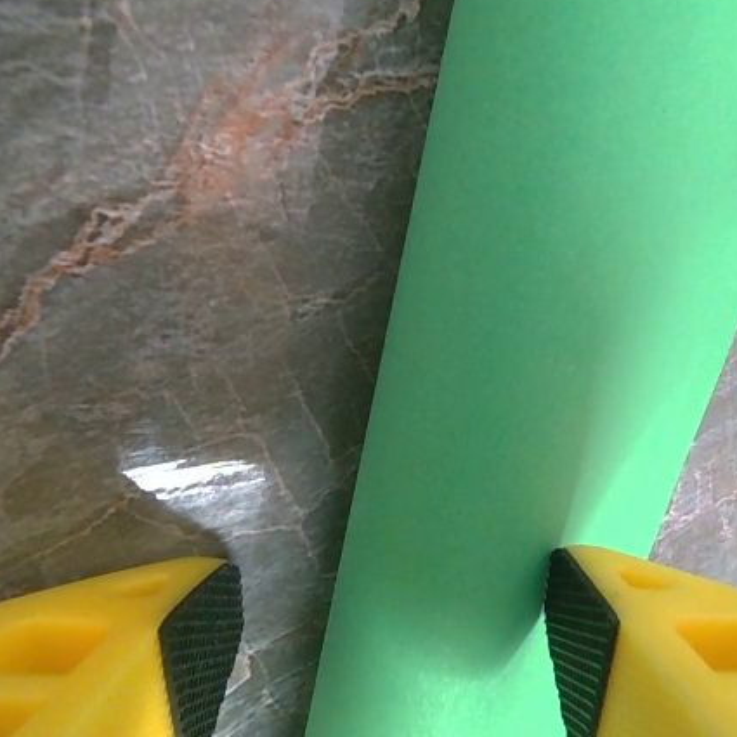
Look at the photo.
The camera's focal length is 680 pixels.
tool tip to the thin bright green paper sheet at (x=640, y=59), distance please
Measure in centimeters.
7.1 centimeters
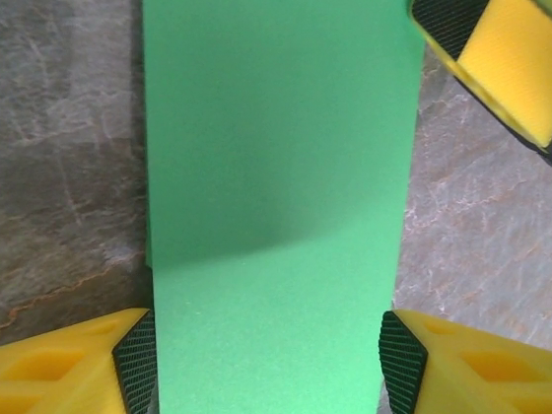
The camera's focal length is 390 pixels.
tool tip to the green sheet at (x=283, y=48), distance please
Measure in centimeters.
6.9 centimeters
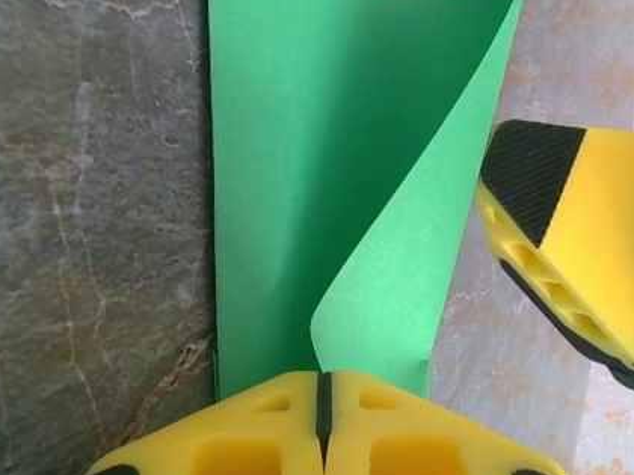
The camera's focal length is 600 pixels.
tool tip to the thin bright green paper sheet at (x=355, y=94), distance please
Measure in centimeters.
5.1 centimeters
